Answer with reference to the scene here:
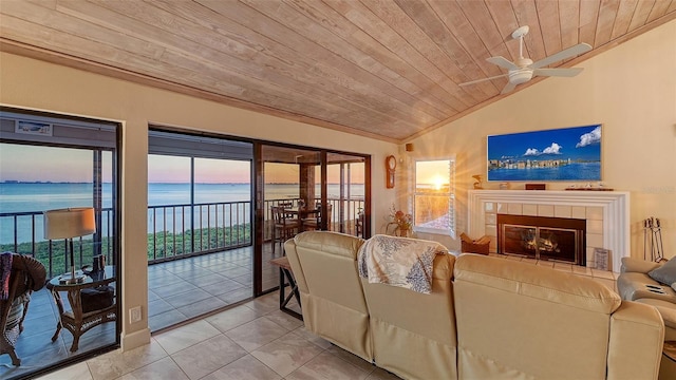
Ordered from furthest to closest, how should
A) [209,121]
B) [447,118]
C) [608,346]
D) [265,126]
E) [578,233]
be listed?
[447,118] → [578,233] → [265,126] → [209,121] → [608,346]

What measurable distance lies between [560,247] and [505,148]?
1830 millimetres

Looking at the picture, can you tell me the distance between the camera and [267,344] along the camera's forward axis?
255cm

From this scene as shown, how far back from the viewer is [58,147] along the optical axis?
243cm

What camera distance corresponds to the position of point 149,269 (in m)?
4.63

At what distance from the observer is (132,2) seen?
1.79 metres

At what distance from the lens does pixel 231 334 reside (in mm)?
2727

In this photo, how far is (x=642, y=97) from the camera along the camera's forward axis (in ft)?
12.8

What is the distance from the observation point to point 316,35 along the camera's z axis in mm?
2473

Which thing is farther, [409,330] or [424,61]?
[424,61]

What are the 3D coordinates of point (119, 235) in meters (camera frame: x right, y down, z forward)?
(-1.89, 0.40, 2.43)

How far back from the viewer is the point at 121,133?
241cm

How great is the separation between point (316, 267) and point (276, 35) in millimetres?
1960

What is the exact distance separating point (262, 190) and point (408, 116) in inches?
110

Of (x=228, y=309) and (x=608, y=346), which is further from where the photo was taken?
(x=228, y=309)

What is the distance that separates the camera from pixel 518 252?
192 inches

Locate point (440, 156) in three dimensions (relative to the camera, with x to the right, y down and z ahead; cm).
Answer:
(206, -67, 561)

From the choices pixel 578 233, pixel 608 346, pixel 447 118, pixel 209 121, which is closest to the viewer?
pixel 608 346

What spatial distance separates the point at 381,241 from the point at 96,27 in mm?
2406

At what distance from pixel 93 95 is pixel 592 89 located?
6.13 meters

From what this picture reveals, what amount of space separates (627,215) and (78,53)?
628 centimetres

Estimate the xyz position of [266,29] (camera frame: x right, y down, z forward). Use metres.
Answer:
(-0.58, -1.30, 2.26)

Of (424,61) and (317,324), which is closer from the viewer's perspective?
(317,324)
